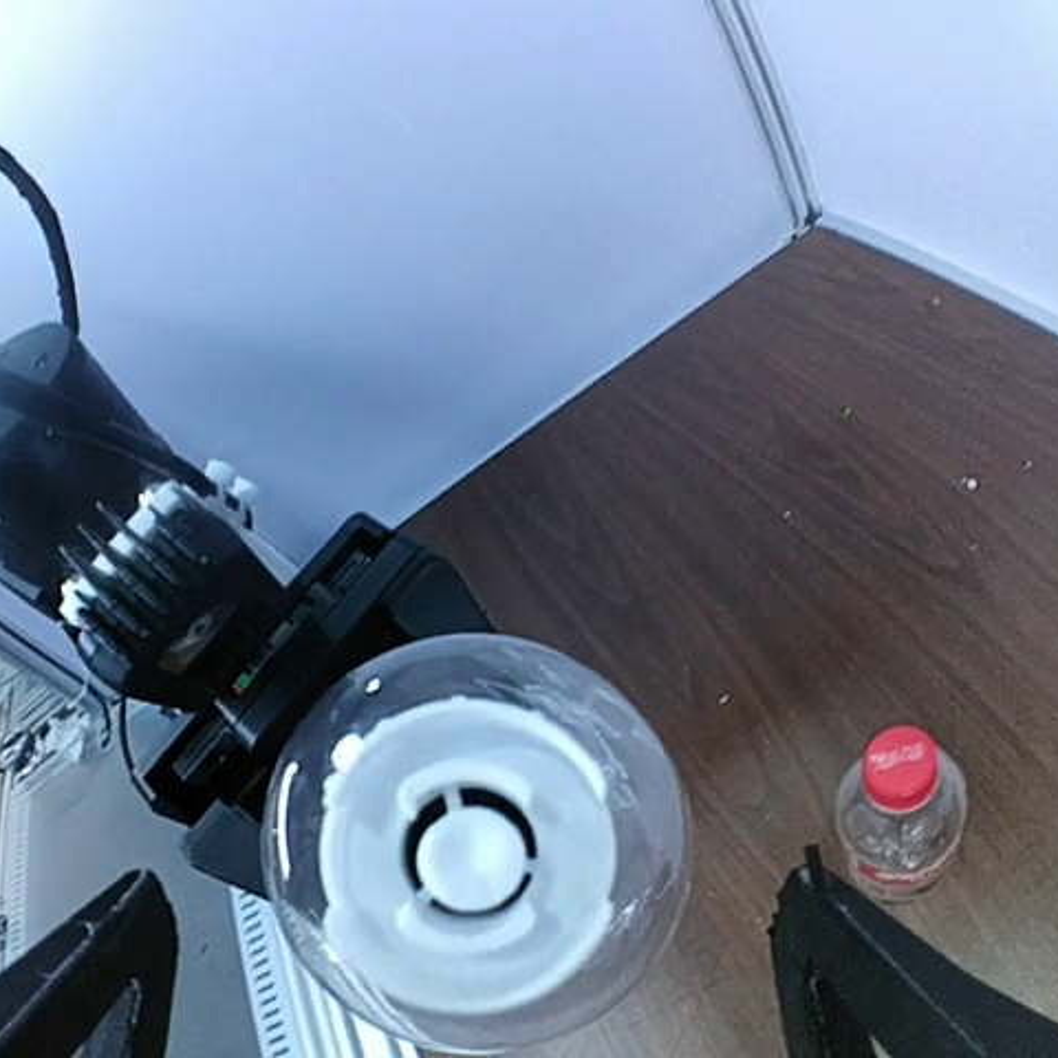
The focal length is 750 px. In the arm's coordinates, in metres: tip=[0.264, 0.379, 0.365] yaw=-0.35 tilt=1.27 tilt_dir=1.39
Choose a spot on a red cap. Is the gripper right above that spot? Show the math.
Red cap: at (900, 759)
Spot straight below the gripper: (795, 1042)
Offset right in the image ≈ 0.078 m
Offset up in the image ≈ 0.081 m
Image right, in the arm's axes = (cos(yaw), sin(yaw)) = (cos(-0.35), sin(-0.35)) = (0.939, -0.343)
Image up, in the arm's axes = (-sin(yaw), cos(yaw)) = (0.343, 0.939)
Move = offset right × image right + offset up × image up = 0.078 × (0.939, -0.343) + 0.081 × (0.343, 0.939) = (0.101, 0.049) m
Goal = tip + move = (0.264, 0.379) + (0.101, 0.049) = (0.365, 0.428) m
Distance to move = √(0.101² + 0.049²) = 0.112 m
Lined up (within 0.02 m)? 0.112 ≥ 0.02, so no
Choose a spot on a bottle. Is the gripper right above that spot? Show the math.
Bottle: at (900, 810)
Spot straight below the gripper: (795, 1042)
Offset right in the image ≈ 0.074 m
Offset up in the image ≈ 0.066 m
Image right, in the arm's axes = (cos(yaw), sin(yaw)) = (cos(-0.35), sin(-0.35)) = (0.939, -0.343)
Image up, in the arm's axes = (-sin(yaw), cos(yaw)) = (0.343, 0.939)
Move = offset right × image right + offset up × image up = 0.074 × (0.939, -0.343) + 0.066 × (0.343, 0.939) = (0.092, 0.037) m
Goal = tip + move = (0.264, 0.379) + (0.092, 0.037) = (0.356, 0.416) m
Distance to move = √(0.092² + 0.037²) = 0.099 m
Lined up (within 0.02 m)? 0.099 ≥ 0.02, so no
